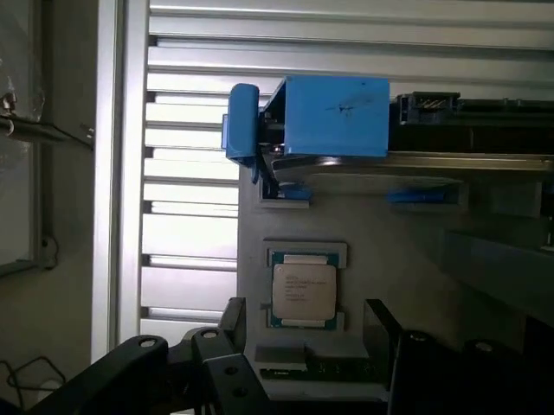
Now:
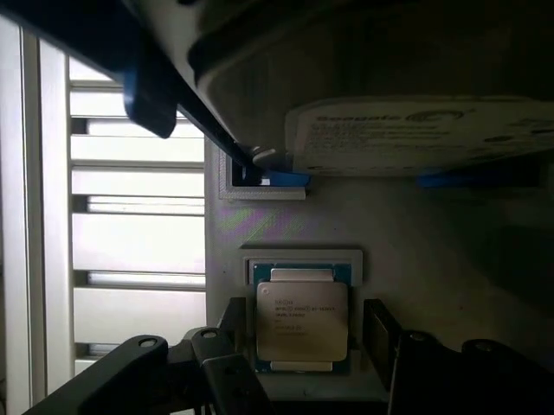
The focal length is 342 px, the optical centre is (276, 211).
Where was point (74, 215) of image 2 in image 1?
[144, 215]
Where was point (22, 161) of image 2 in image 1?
[109, 176]
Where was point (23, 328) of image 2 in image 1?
[105, 295]
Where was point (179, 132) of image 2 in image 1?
[221, 159]
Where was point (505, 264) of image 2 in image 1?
[447, 256]
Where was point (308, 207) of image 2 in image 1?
[310, 213]
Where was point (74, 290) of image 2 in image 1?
[142, 268]
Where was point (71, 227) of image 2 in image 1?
[142, 223]
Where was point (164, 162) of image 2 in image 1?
[210, 179]
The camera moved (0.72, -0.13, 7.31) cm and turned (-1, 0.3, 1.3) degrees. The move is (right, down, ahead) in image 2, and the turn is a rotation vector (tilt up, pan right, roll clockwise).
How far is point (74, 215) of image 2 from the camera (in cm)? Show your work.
In image 1: (144, 215)
Lens distortion: small
Without the rotation = (144, 215) rotated by (1, -0.3, -1.3) degrees = (142, 212)
Disparity in x = 142 - 74 = 68 px
Pixels from centre = 142 - 276 = -134 px
Depth = (focal length × move right - pixels from centre × move ahead) / disparity = (342 × 0.72 - (-134) × 7.31) / 68 = (246.24 - (-979.54)) / 68 = 1225.78 / 68 = 18.0 cm
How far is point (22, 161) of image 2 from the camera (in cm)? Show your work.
In image 1: (109, 176)
Lens distortion: small
Without the rotation = (109, 176) rotated by (1, -0.3, -1.3) degrees = (106, 174)
Disparity in x = 106 - 22 = 84 px
Pixels from centre = 106 - 276 = -170 px
Depth = (focal length × move right - pixels from centre × move ahead) / disparity = (342 × 0.72 - (-170) × 7.31) / 84 = (246.24 - (-1242.7)) / 84 = 1488.94 / 84 = 17.7 cm
